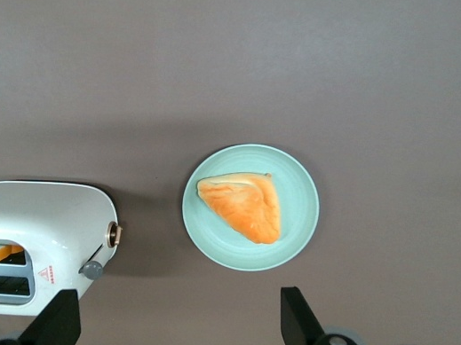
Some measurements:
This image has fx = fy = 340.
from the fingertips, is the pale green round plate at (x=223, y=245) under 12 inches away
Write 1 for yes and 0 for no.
0

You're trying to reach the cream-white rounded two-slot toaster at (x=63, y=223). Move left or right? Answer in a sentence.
Relative to my fingers, the cream-white rounded two-slot toaster at (x=63, y=223) is on my left.

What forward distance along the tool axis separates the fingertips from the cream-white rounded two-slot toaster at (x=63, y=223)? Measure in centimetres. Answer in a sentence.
The forward distance from the fingertips along the gripper's axis to the cream-white rounded two-slot toaster at (x=63, y=223) is 25.3 centimetres.

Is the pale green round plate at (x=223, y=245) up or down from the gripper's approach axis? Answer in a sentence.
For pointing at the pale green round plate at (x=223, y=245), the required vertical shift in the gripper's frame is down.

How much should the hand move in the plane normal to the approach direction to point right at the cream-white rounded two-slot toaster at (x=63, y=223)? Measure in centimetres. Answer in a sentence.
Aligning the claw with the cream-white rounded two-slot toaster at (x=63, y=223) in the gripper's frame takes 16.3 centimetres left and 4.6 centimetres down.

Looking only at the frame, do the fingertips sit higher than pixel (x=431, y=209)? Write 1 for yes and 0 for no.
0.

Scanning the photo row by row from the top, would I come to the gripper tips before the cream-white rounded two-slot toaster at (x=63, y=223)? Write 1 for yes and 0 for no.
0.

